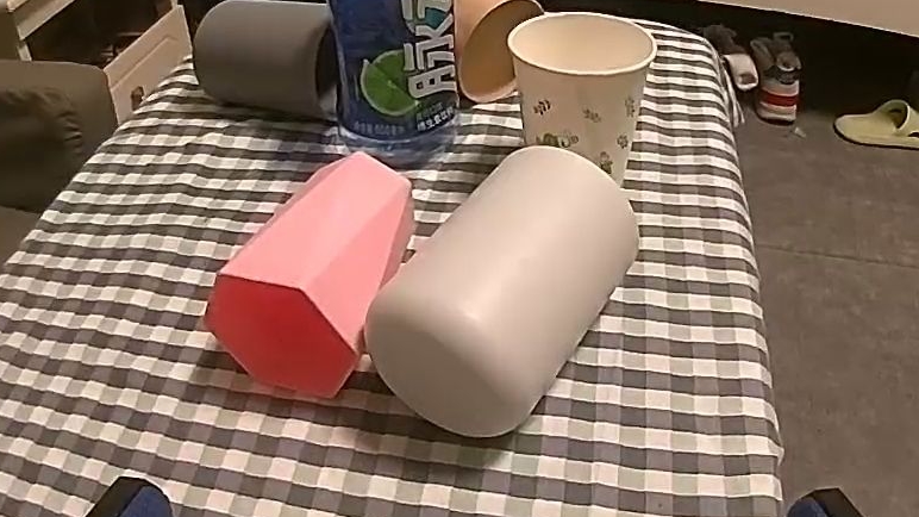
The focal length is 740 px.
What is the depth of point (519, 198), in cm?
27.1
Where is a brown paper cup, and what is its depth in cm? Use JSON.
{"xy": [492, 4], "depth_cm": 39.9}
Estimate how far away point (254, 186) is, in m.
0.393
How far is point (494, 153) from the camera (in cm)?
40.7
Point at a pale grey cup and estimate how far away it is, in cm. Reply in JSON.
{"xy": [479, 321], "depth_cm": 23.5}
